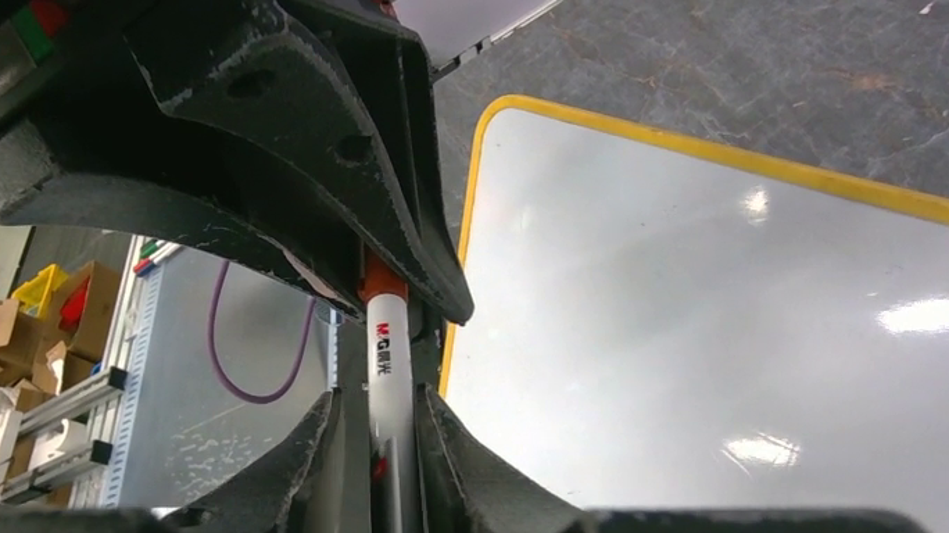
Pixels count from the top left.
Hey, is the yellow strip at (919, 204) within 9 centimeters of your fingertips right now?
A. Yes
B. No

B

